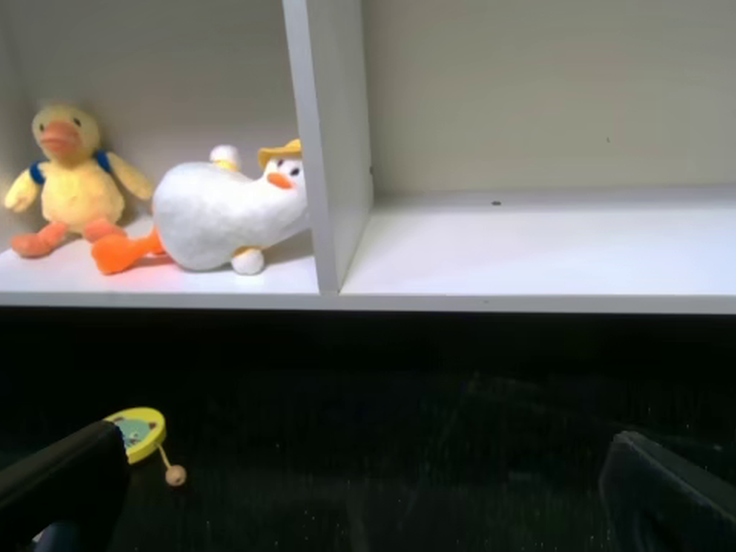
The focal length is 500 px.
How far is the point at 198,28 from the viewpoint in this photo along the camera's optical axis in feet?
1.35

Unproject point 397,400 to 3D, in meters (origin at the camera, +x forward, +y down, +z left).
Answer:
(0.356, 0.089, -0.021)

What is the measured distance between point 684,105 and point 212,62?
391 millimetres

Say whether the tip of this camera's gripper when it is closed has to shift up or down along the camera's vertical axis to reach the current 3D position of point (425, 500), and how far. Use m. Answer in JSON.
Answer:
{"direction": "down", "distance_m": 0.095}

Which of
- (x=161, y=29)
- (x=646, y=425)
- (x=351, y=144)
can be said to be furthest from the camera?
(x=161, y=29)

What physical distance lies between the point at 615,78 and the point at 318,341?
327 mm

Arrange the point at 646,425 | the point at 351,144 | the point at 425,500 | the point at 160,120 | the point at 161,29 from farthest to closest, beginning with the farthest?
the point at 160,120 → the point at 161,29 → the point at 351,144 → the point at 646,425 → the point at 425,500

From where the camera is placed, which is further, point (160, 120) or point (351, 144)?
point (160, 120)

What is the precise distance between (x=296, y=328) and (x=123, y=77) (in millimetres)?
266

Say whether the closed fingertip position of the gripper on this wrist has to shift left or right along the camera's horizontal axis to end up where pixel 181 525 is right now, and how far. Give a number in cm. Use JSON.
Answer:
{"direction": "left", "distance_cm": 10.5}

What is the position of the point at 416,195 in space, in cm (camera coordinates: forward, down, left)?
(46.9, -7.5, -4.5)

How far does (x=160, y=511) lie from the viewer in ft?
0.95

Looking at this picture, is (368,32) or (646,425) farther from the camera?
(368,32)

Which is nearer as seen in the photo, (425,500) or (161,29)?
(425,500)

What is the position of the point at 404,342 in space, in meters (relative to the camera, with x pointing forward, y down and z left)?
(0.417, 0.056, -0.030)

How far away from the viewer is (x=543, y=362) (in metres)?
0.38

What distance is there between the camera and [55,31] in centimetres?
42.4

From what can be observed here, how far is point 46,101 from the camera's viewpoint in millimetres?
448

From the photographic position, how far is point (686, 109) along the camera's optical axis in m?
0.41

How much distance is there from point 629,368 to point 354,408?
0.20 metres

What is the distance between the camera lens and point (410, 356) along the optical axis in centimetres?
40.0

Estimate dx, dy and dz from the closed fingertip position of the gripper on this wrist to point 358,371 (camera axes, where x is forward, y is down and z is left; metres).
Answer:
(0.289, 0.043, 0.007)

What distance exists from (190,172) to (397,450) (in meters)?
0.23

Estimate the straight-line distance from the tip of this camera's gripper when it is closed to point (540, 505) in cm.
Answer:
21.9

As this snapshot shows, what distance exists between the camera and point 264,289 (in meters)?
0.33

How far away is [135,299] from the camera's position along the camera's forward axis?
34.3 cm

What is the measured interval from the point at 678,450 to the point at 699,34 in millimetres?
313
